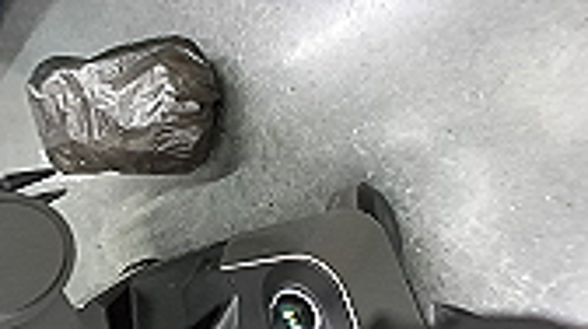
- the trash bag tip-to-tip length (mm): 326
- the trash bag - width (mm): 231
